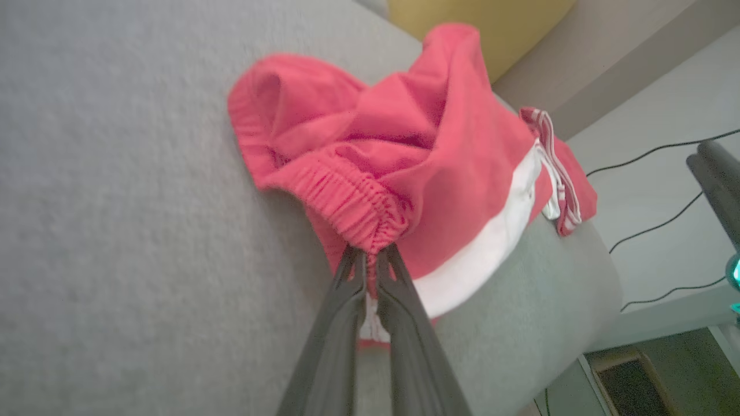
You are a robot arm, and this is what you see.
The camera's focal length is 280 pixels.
| the surface at (x=483, y=364) camera depth | 0.181 m. |
| nearest to cam (the surface at (x=119, y=190)|the surface at (x=632, y=122)) | The surface at (x=119, y=190). |
| true distance the surface at (x=632, y=122) to the surface at (x=484, y=175) | 0.930 m. |
| distance camera to the surface at (x=484, y=175) | 0.123 m. |
| deeper object, the surface at (x=493, y=22) vs the surface at (x=169, y=398) | The surface at (x=493, y=22). |
| distance camera to the surface at (x=426, y=287) | 0.116 m. |
| distance from the surface at (x=483, y=364) to the surface at (x=493, y=22) | 0.672 m. |
